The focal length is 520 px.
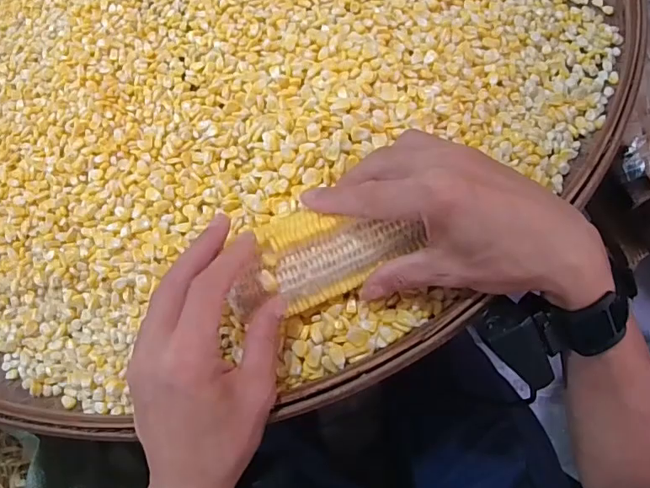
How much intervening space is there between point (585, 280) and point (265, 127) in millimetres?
276

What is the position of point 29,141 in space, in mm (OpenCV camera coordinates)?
(-296, -100, 453)

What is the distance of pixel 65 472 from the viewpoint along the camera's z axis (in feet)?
1.841

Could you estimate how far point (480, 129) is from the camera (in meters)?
0.400

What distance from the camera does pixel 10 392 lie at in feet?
1.264

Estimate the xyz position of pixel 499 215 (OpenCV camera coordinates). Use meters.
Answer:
(0.097, -0.014, 0.273)

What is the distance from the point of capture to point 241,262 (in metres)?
0.300

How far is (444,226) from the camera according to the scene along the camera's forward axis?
28.7cm

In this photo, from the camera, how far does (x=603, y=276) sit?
27.1 centimetres

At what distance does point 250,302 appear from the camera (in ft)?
1.111

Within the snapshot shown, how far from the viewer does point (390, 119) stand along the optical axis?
394mm

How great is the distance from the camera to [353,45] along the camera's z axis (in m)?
0.428

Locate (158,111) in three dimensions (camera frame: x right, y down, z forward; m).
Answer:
(-0.151, -0.121, 0.446)

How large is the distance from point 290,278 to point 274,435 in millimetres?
348
